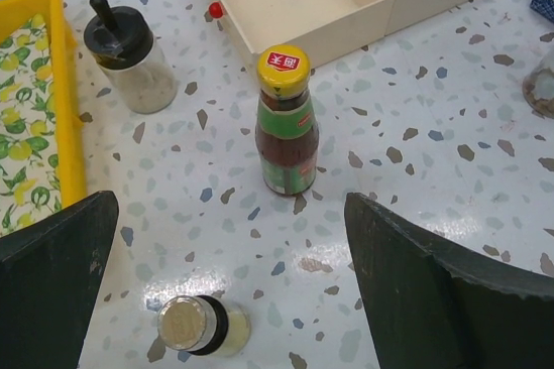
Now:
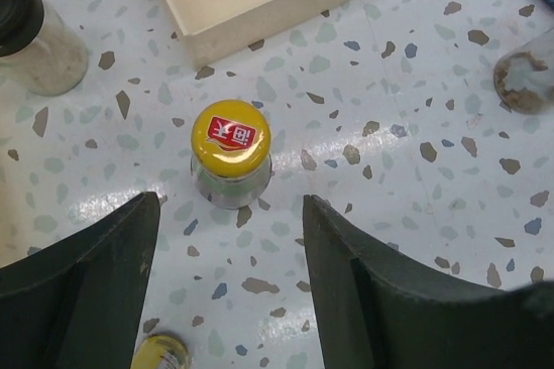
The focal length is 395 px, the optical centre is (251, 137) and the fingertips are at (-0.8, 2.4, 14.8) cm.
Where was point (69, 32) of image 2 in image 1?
[165, 67]
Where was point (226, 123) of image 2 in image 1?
[279, 55]
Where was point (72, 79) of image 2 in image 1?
[164, 101]
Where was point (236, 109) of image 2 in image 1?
[286, 48]
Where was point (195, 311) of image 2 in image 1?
[256, 285]
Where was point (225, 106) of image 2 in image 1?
[278, 47]
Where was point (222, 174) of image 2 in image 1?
[277, 90]
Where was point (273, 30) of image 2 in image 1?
[322, 61]
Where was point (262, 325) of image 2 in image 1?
[318, 301]
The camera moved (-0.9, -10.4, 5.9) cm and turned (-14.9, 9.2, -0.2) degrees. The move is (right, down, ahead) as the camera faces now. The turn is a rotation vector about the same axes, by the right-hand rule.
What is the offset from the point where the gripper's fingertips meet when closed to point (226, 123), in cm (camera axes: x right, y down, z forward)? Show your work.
In image 1: (279, 55)
Lens distortion: small
Without the rotation = (279, 55) rotated by (14.9, -9.2, 0.2) degrees = (215, -61)
Disparity in y = -61 − 123 = -184 px
Pixels from centre = -61 − 137 = -198 px
Depth = (focal length × move down − pixels from centre × move ahead) ÷ disparity = (395 × (-10.4) − (-198) × 5.9) ÷ (-184) = (-4108 − (-1168.2)) ÷ (-184) = -2939.8 ÷ (-184) = 16.0 cm
Right of the camera = (x − centre x) × depth ÷ focal length = (226 − 251) × 16.0 ÷ 395 = -1.0 cm
Down from the camera = (y − centre y) × depth ÷ focal length = (123 − 137) × 16.0 ÷ 395 = -0.6 cm
From the fingertips = (right, down, depth) − fingertips = (-1.0, -0.6, 16.0) − (-0.8, 2.4, 14.8) = (-0.2, -3.0, 1.2) cm
Between the fingers? no
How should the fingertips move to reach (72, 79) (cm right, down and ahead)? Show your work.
In image 1: (164, 101)
Lens distortion: small
Without the rotation = (164, 101) rotated by (14.9, -9.2, 0.2) degrees = (87, -13)
Disparity in y = -13 − 79 = -92 px
Pixels from centre = -13 − 137 = -150 px
Depth = (focal length × move down − pixels from centre × move ahead) ÷ disparity = (395 × (-10.4) − (-150) × 5.9) ÷ (-92) = (-4108 − (-885)) ÷ (-92) = -3223 ÷ (-92) = 35.0 cm
Right of the camera ≈ -16.1 cm
Down from the camera ≈ -5.2 cm
From the fingertips = (right, down, depth) − fingertips = (-16.1, -5.2, 35.0) − (-0.8, 2.4, 14.8) = (-15.3, -7.6, 20.2) cm
Between the fingers? no
